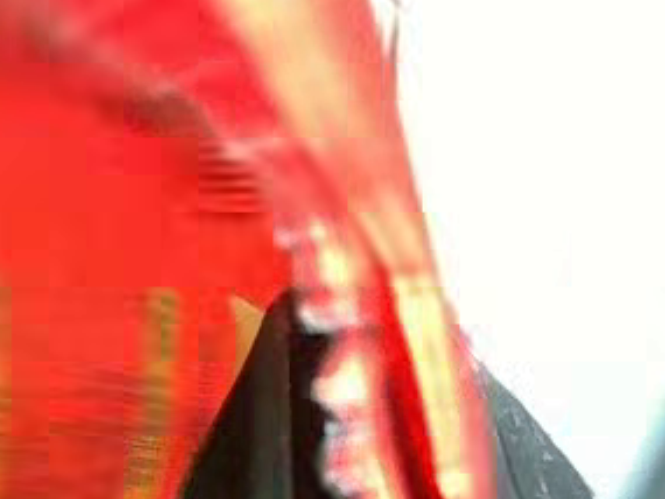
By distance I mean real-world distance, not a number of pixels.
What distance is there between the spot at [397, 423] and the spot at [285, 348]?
roughly 1.1 cm

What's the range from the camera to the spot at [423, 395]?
roughly 7.5 cm

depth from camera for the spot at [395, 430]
roughly 7.4 cm

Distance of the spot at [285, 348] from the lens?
roughly 7.8 cm

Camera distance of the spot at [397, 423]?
roughly 7.4 cm

